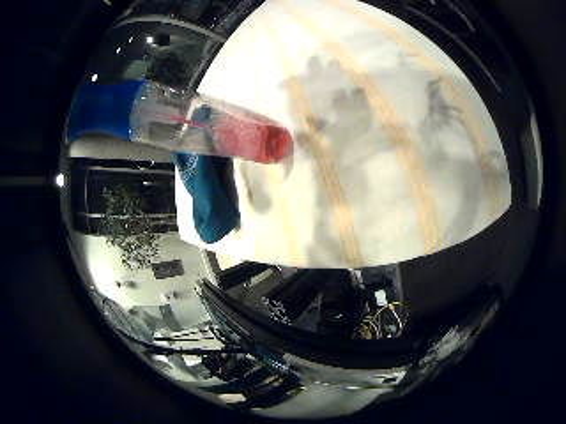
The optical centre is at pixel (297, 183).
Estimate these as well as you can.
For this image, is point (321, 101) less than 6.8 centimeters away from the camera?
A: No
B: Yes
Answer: A
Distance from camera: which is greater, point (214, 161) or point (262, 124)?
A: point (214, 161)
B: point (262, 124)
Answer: A
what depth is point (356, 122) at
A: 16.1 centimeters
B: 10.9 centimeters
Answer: B
